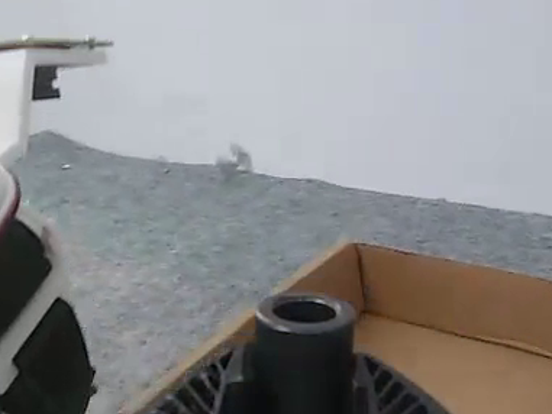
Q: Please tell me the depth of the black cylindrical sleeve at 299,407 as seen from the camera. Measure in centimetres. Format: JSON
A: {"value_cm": 10.5}
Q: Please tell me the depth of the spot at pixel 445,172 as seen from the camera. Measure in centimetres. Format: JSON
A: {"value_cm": 44.4}
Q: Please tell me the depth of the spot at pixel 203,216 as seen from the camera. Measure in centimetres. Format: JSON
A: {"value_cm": 47.1}
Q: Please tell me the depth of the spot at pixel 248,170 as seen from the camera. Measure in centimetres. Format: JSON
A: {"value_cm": 54.5}
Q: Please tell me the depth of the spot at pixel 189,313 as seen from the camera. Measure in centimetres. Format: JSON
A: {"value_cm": 35.0}
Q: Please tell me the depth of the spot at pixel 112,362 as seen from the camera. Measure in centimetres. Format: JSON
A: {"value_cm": 31.7}
